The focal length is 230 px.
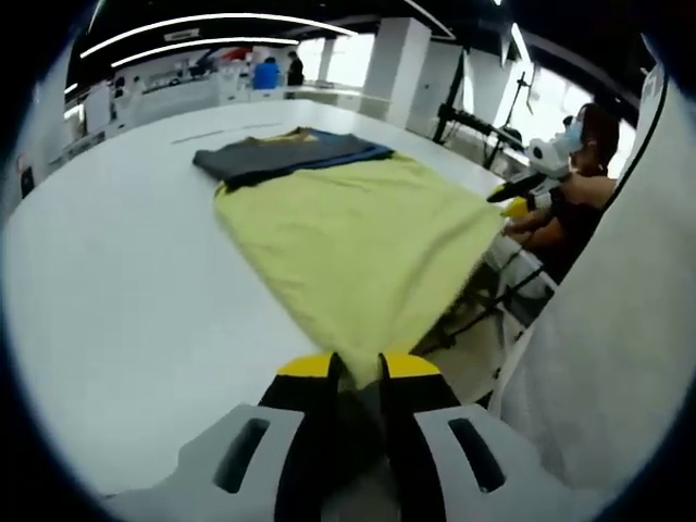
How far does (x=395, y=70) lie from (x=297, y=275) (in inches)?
171.00

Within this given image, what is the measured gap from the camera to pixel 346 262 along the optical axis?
19.1 centimetres

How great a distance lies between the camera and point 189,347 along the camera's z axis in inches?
4.36

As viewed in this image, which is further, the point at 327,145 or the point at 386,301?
the point at 327,145

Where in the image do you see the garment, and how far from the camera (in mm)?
(364,245), 211 mm

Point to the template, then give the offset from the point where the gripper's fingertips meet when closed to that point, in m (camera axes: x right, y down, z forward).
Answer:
(288,152), offset (-0.106, -0.217, 0.208)

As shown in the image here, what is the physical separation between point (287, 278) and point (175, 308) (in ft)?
0.299

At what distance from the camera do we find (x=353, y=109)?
2.804m

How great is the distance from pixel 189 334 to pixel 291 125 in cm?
56.9

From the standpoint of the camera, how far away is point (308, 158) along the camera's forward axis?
0.325 meters

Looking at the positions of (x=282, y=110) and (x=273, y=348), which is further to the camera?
(x=282, y=110)

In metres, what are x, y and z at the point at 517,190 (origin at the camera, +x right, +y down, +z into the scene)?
(0.298, -0.123, 0.342)

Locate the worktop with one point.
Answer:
(120, 294)

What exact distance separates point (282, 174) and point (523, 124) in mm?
4427

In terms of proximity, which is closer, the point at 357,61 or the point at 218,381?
the point at 218,381

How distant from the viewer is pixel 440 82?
11.333ft

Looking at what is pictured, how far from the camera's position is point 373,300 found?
6.60 inches

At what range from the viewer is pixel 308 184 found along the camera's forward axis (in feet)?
0.898

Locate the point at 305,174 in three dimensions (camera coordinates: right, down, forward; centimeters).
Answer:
(-6.9, -11.0, 29.1)

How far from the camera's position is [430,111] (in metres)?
3.938

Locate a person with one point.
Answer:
(568, 231)
